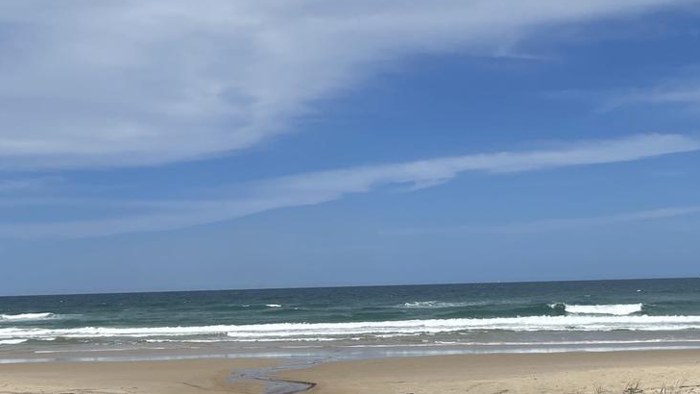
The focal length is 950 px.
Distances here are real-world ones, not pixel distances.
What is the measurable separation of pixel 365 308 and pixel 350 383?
43293 mm

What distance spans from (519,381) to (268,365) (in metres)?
8.84

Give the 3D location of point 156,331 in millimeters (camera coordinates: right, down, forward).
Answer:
(-9705, 6688, 47288)

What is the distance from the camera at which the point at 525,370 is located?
79.1ft

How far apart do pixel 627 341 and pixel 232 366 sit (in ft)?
51.3

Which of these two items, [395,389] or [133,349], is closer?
[395,389]

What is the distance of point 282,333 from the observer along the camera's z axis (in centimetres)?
4323

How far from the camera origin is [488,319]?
5012 cm

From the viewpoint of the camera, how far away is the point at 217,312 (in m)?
62.0

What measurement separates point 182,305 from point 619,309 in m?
36.3

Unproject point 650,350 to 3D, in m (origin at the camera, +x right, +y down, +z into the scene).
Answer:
(9.52, 4.85, 31.15)

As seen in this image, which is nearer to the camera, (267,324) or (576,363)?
(576,363)

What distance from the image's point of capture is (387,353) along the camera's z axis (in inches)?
1218

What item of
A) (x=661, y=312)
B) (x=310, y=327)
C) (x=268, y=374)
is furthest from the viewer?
(x=661, y=312)

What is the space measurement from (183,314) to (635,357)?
125 ft

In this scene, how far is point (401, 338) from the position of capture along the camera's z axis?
37.8 metres

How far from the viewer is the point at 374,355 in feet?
99.3

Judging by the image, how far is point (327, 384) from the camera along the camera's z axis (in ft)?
72.0

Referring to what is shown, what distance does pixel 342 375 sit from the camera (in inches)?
943

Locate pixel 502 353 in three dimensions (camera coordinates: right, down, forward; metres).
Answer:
(4.72, 4.84, 30.17)

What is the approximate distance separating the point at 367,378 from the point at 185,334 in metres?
22.3

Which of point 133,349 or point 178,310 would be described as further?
point 178,310

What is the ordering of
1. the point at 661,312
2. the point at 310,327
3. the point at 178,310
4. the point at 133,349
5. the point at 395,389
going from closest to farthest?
the point at 395,389
the point at 133,349
the point at 310,327
the point at 661,312
the point at 178,310
